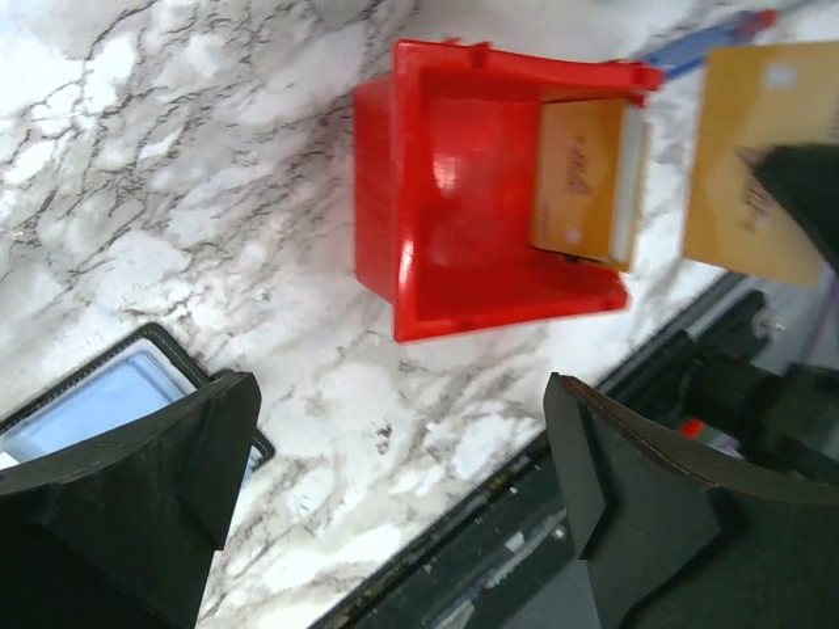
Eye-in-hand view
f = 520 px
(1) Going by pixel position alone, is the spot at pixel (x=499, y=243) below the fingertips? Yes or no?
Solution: No.
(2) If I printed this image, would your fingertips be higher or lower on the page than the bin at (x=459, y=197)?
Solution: Lower.
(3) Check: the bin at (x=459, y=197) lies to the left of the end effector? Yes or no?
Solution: No.
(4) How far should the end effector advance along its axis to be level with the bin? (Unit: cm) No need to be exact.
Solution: 17
